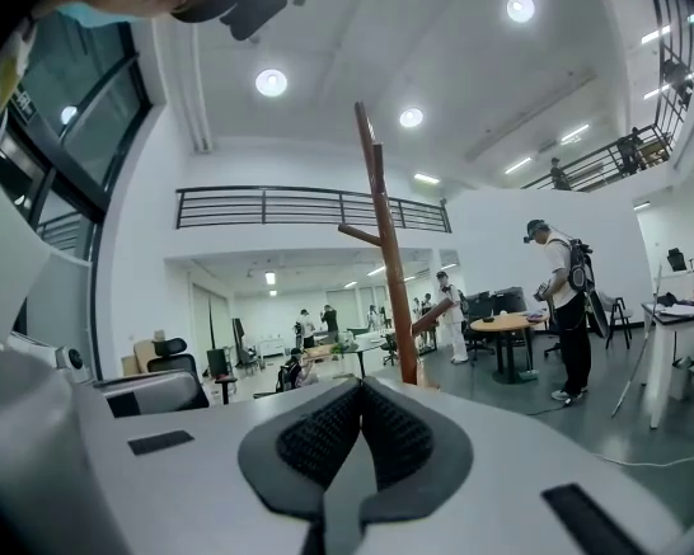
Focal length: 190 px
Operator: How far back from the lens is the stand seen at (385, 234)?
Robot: 0.36 m
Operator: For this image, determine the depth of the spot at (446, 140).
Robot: 4.47 m
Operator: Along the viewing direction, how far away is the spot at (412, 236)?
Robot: 4.42 m
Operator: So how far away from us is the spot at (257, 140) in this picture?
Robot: 3.69 m
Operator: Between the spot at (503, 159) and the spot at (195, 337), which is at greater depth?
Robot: the spot at (503, 159)
